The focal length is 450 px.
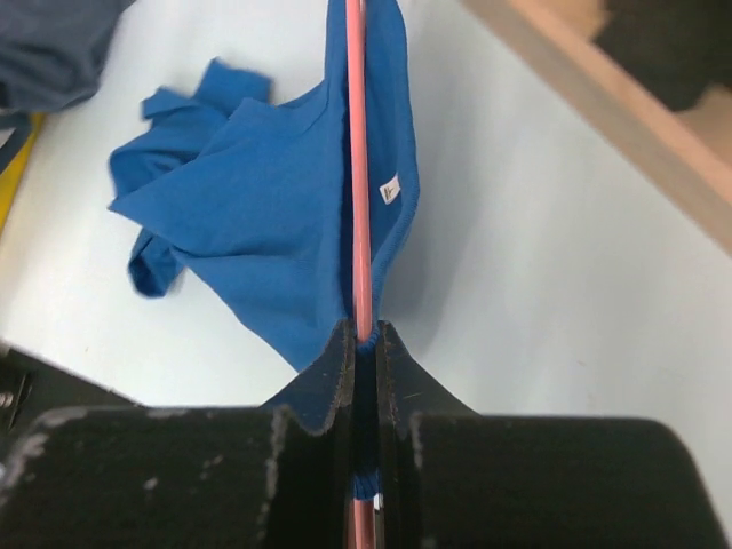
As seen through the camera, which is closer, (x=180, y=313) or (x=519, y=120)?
(x=519, y=120)

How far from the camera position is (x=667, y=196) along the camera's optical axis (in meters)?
0.324

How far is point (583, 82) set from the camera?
1.026ft

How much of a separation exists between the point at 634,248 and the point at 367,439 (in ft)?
0.981

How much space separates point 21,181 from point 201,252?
11.70 inches

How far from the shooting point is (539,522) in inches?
1.15

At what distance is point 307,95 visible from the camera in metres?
0.388

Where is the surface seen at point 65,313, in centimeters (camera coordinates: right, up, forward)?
(-32.0, -3.8, 46.3)

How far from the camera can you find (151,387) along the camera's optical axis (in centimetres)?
42.9

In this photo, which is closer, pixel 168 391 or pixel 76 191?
pixel 168 391

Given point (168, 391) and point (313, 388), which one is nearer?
point (313, 388)

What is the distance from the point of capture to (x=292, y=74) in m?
0.416

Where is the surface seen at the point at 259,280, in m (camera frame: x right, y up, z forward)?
(-0.082, -0.002, 0.328)

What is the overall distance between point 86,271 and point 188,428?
512mm

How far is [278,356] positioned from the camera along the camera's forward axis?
1.302ft

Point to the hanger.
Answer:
(358,170)

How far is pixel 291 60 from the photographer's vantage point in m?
0.417

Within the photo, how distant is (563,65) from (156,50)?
39.8 cm
